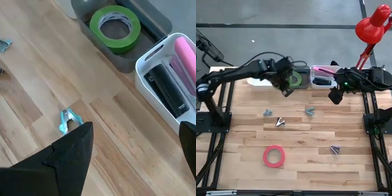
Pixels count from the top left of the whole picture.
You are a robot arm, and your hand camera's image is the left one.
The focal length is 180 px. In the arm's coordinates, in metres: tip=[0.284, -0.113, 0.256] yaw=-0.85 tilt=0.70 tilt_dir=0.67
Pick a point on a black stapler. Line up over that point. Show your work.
Black stapler: at (166, 89)
Going straight down, the gripper lands at: (122, 150)
Error right in the picture ≈ 0.090 m
Error up in the picture ≈ 0.121 m
Picture right, in the arm's axes = (cos(yaw), sin(yaw)) = (cos(-0.85), sin(-0.85)) = (0.660, -0.751)
Picture up, in the arm's axes = (-sin(yaw), cos(yaw)) = (0.751, 0.660)
Move = error right × picture right + error up × picture up = 0.090 × (0.660, -0.751) + 0.121 × (0.751, 0.660) = (0.150, 0.012) m
New position = tip + move = (0.284, -0.113) + (0.150, 0.012) = (0.434, -0.101) m
Distance to move = √(0.150² + 0.012²) = 0.150 m
Lined up before moving (within 0.02 m)? 0.150 ≥ 0.02, so no
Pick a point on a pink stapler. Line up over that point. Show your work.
Pink stapler: at (193, 71)
Going straight down, the gripper lands at: (122, 150)
Error right in the picture ≈ 0.137 m
Error up in the picture ≈ 0.148 m
Picture right, in the arm's axes = (cos(yaw), sin(yaw)) = (cos(-0.85), sin(-0.85)) = (0.660, -0.751)
Picture up, in the arm's axes = (-sin(yaw), cos(yaw)) = (0.751, 0.660)
Move = error right × picture right + error up × picture up = 0.137 × (0.660, -0.751) + 0.148 × (0.751, 0.660) = (0.202, -0.005) m
New position = tip + move = (0.284, -0.113) + (0.202, -0.005) = (0.486, -0.118) m
Distance to move = √(0.202² + (-0.005)²) = 0.202 m
Lined up before moving (within 0.02 m)? 0.202 ≥ 0.02, so no
